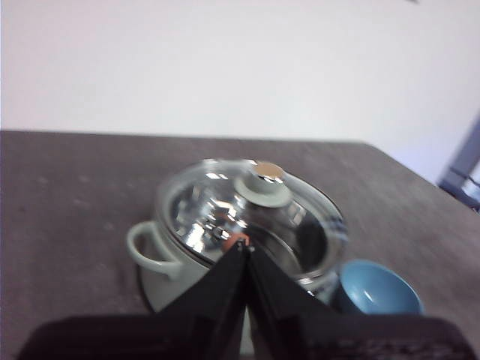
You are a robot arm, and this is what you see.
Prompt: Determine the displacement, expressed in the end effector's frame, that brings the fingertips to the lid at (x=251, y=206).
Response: The gripper should go 0.3 in right, 3.8 in down and 9.6 in forward.

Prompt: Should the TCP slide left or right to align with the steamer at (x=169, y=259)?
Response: I'm going with left.

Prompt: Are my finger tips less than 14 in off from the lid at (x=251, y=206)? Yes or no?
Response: Yes

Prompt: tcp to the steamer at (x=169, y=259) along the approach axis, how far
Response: Roughly 7.3 in ahead of the tips.

